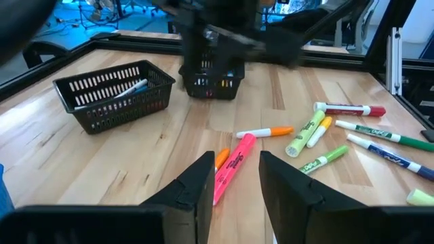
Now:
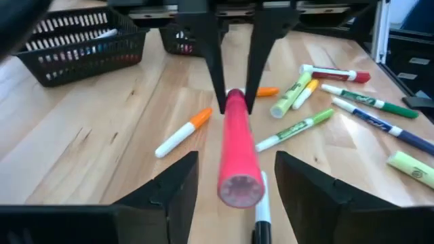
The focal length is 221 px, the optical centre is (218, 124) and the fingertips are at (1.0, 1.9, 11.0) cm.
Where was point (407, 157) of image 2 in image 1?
[427, 194]
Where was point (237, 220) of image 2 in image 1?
out of view
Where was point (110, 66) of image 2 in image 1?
[141, 113]
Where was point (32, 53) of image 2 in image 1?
[83, 109]
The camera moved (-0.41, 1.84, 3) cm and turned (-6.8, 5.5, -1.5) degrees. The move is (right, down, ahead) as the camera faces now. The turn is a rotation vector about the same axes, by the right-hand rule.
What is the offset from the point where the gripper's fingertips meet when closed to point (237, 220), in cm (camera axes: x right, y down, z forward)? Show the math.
Same point in image 1: out of view, so can't triangulate
Depth ≈ 17.8 cm
Right of the camera = (x − centre x) × depth ÷ focal length = (237 − 218) × 17.8 ÷ 221 = 1.5 cm
Down from the camera = (y − centre y) × depth ÷ focal length = (220 − 124) × 17.8 ÷ 221 = 7.7 cm
Offset = (right, down, depth) − fingertips = (1.5, 7.7, 17.8) − (1.0, 1.9, 11.0) = (0.5, 5.8, 6.8) cm
Between the fingers? no
